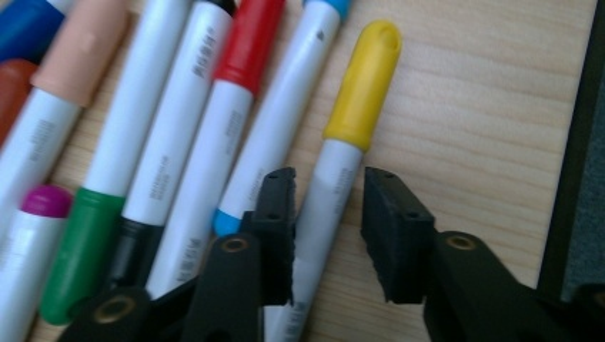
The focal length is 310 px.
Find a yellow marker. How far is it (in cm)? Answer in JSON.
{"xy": [373, 64], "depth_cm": 10.5}
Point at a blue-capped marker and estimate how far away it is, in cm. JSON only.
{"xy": [263, 154], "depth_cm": 10.7}
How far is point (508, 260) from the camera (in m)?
0.11
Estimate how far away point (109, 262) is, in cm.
10.5
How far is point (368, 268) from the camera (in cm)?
11.4
